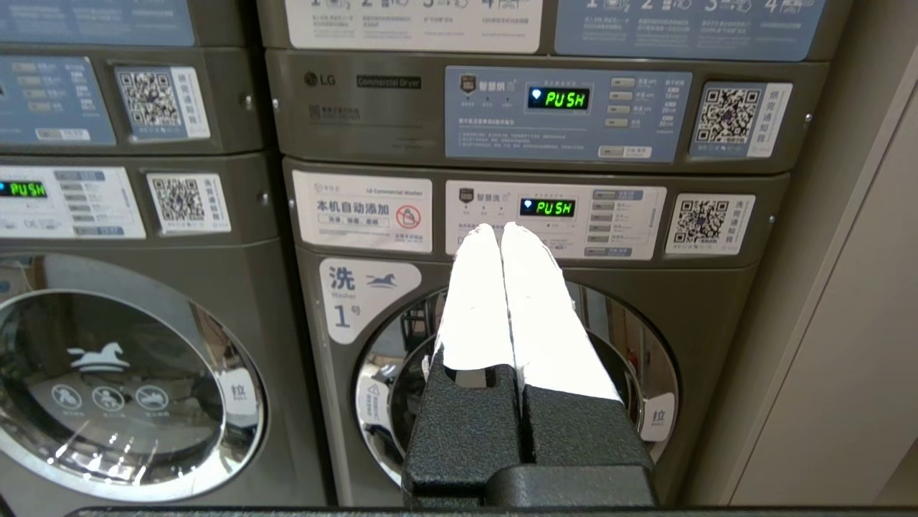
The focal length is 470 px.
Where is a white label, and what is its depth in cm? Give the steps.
Location: (364, 212)
Opposite edges: (297, 207), (430, 216)
Span in pixels = sqrt((430 - 297)**2 + (216 - 207)**2) = 133 px
Real span ~ 18.4 cm
Depth = focal length * real span / span in pixels = 470 * 18.4 / 133 = 65.0 cm
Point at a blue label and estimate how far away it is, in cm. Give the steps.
Location: (670, 29)
Opposite edges: (556, 30), (815, 30)
Span in pixels = 815 - 556 = 259 px
Real span ~ 28.6 cm
Depth = focal length * real span / span in pixels = 470 * 28.6 / 259 = 51.9 cm
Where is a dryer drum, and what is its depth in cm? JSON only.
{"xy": [632, 352], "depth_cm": 72.0}
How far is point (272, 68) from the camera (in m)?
0.567
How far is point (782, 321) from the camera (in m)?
0.708
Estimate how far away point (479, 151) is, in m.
0.572
